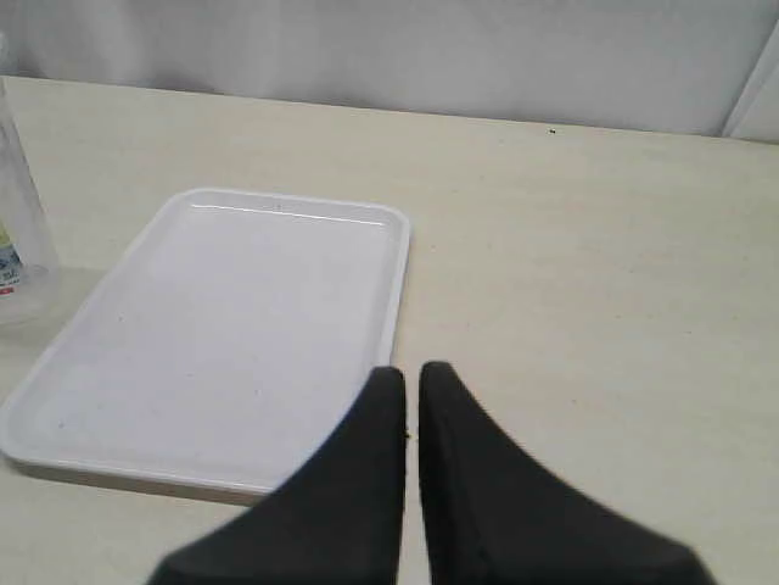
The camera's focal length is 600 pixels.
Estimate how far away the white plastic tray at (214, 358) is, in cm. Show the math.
Real size: about 20.7 cm
Edge pixels: (73, 319), (388, 358)
Apparent size = sqrt((388 - 73)^2 + (358 - 319)^2) = 317 px
Depth = focal length * real size / apparent size = 600 * 20.7 / 317 = 39.2 cm
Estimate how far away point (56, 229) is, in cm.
48.3
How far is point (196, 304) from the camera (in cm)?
41.7
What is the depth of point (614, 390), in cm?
37.4
